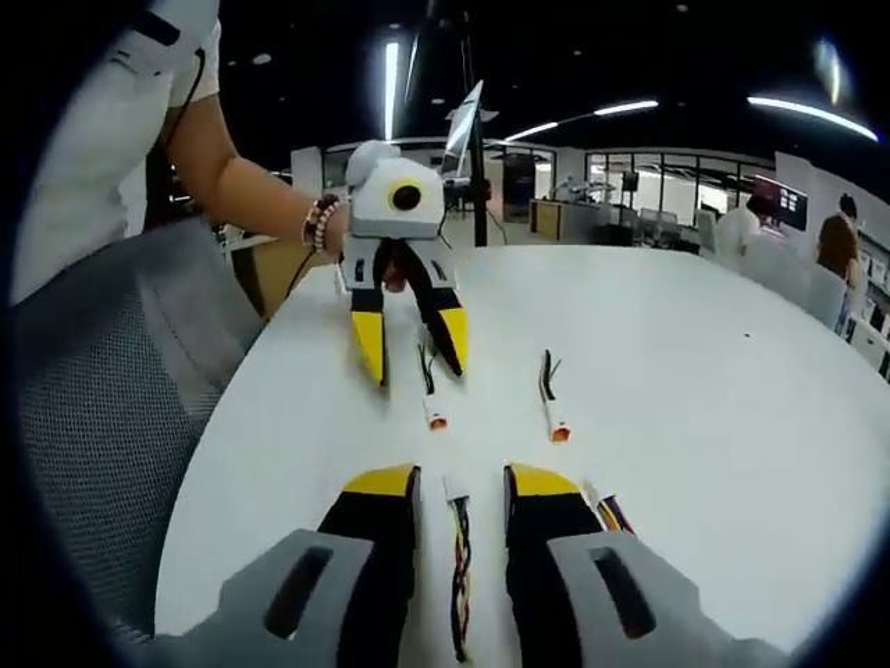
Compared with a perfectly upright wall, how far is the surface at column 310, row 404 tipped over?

~90°

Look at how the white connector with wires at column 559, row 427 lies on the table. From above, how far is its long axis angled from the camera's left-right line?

~76°

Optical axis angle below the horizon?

~28°

